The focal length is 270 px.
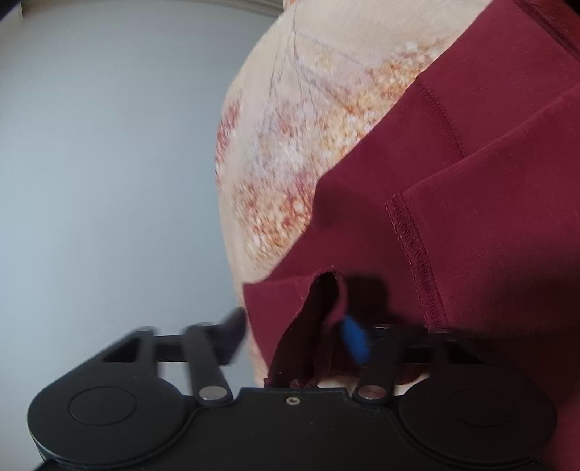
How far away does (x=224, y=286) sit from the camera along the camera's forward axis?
3.558 ft

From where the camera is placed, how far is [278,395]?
53 millimetres

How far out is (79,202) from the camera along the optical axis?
85.4cm

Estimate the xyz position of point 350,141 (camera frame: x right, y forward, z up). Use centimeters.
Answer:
(4.2, 18.9, 7.7)

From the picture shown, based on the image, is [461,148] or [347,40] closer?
[461,148]

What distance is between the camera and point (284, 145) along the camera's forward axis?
258 mm

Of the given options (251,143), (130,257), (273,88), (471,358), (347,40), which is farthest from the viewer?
(130,257)

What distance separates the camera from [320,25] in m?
0.187

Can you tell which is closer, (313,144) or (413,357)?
(413,357)

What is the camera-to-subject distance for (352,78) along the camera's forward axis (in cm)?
17.9

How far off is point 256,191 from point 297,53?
0.539 feet

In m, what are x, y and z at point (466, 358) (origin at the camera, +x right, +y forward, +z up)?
(0.055, 0.068, -0.036)

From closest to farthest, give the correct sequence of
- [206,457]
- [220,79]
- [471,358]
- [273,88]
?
[206,457]
[471,358]
[273,88]
[220,79]

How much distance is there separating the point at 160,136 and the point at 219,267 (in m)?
0.684

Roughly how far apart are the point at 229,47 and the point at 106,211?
1.287m

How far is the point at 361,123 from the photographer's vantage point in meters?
0.178

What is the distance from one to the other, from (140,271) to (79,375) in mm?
1048

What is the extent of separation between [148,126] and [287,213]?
1.192m

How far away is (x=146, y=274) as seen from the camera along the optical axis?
946 mm

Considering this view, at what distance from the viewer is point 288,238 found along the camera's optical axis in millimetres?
267

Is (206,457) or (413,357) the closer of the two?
(206,457)

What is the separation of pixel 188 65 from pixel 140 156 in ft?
2.232

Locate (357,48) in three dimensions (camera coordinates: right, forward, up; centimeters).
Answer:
(5.0, 16.8, 15.5)
